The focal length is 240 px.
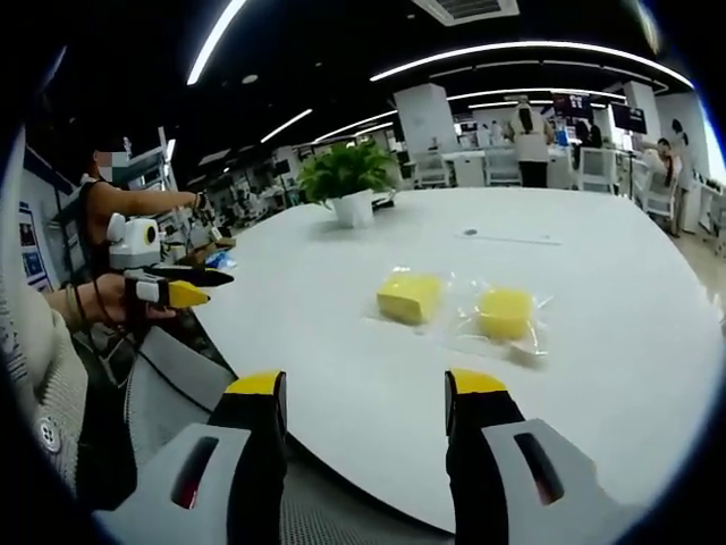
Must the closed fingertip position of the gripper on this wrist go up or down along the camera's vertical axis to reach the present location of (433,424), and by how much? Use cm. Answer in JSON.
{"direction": "down", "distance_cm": 10.7}

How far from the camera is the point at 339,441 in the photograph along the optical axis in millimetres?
212

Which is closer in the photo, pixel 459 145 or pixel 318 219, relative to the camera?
pixel 318 219

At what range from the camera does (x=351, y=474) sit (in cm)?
17.3

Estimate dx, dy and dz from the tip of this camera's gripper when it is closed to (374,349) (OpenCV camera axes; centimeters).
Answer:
(0.3, 6.0, 20.3)

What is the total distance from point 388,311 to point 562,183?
3.13 meters

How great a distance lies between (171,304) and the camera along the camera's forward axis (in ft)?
0.63

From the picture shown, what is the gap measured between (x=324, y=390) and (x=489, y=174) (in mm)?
3244

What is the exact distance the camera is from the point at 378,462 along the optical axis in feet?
0.59

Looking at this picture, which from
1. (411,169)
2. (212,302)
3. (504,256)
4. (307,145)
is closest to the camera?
(504,256)

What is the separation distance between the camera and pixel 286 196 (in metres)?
5.38

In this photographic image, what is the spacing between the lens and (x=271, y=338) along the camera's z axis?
1.342 feet

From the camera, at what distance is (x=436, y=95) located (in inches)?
158.13

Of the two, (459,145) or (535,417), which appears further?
(459,145)

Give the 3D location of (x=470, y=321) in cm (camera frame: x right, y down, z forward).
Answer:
(15.5, 7.8, 32.3)

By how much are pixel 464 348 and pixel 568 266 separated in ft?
0.98

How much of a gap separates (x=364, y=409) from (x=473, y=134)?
19.865 feet

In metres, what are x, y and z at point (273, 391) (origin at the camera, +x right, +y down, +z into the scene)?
(-0.037, 0.050, 0.083)

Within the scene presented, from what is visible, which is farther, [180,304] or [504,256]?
[504,256]

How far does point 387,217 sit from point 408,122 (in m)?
4.80

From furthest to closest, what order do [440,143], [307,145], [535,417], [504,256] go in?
[307,145] → [440,143] → [504,256] → [535,417]

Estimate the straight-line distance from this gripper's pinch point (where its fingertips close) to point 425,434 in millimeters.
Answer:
143

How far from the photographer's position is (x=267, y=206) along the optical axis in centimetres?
549.2

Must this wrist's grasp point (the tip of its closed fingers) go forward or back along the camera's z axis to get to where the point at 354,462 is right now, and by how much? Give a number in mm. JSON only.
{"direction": "forward", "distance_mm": 57}

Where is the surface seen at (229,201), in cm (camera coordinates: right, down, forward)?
(-341.3, -170.1, 518.6)

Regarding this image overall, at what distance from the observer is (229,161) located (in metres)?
4.86

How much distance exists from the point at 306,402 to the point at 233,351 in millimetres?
224
